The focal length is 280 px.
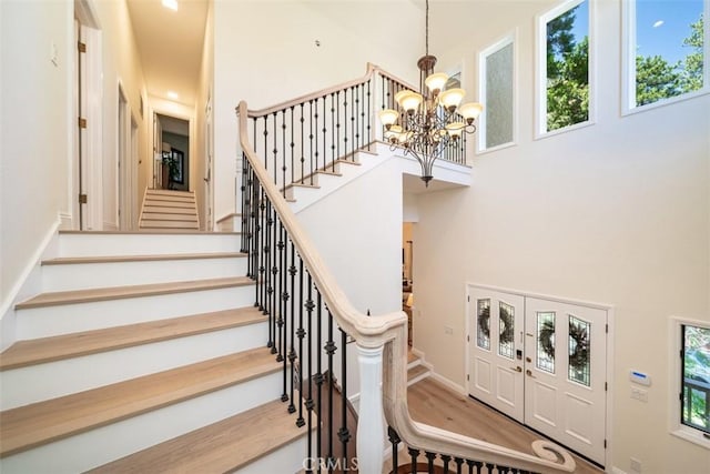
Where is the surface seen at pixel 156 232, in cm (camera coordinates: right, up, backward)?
(-135, 3, -190)

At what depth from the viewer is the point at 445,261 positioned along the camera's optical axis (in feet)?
17.7

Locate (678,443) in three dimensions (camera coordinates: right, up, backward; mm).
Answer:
(3337, -2129, -2873)

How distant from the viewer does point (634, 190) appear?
3.21 meters

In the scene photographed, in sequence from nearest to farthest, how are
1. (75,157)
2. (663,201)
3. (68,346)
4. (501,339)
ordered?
(68,346) < (75,157) < (663,201) < (501,339)

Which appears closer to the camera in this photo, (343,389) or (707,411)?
(343,389)

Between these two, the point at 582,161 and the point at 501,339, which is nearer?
the point at 582,161

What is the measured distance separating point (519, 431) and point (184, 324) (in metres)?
4.86

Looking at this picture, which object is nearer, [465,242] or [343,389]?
[343,389]

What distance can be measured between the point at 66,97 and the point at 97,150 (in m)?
0.90

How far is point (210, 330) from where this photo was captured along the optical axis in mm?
1479

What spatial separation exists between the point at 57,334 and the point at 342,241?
2236mm

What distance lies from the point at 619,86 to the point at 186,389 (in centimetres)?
508

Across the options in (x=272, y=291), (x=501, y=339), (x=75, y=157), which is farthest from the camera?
(x=501, y=339)

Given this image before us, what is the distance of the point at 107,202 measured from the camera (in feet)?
9.66

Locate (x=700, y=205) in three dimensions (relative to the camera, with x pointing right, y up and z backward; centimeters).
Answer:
(342, 31, -275)

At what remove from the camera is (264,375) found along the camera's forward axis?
1.40 metres

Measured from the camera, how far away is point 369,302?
11.0ft

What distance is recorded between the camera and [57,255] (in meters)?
1.67

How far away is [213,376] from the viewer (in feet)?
4.34

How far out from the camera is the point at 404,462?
362 centimetres

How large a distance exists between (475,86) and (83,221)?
5881 mm

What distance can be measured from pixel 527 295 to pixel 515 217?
120 cm
